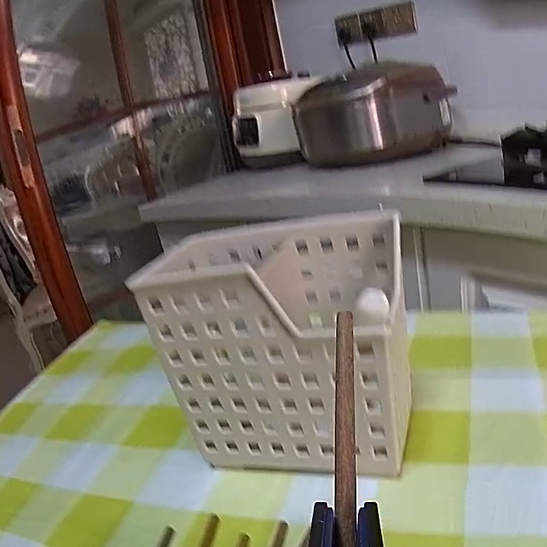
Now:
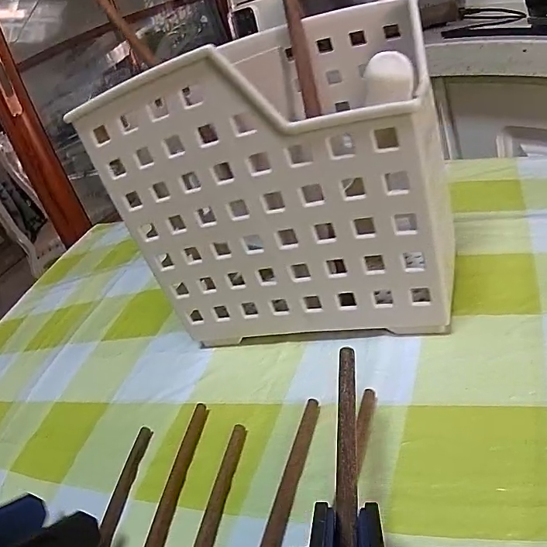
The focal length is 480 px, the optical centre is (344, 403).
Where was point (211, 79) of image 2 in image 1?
[246, 288]
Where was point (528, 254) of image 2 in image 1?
[467, 412]
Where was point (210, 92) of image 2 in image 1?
[244, 297]
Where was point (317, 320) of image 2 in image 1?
[304, 461]
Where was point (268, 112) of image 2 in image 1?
[285, 322]
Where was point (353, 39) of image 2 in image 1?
[349, 242]
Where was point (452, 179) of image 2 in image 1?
[416, 333]
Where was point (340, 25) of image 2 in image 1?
[339, 230]
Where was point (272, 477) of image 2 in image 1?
out of view
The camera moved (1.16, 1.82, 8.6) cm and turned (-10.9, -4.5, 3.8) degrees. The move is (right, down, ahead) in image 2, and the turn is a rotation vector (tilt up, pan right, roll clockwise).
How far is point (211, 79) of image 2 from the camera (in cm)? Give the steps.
Match in image 1: (246, 288)
Lens distortion: too large to triangulate
Estimated depth ≈ 14.0 cm
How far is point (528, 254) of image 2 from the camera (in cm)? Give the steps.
Match in image 1: (467, 412)
Lens distortion: too large to triangulate
Estimated depth ≈ 24.5 cm
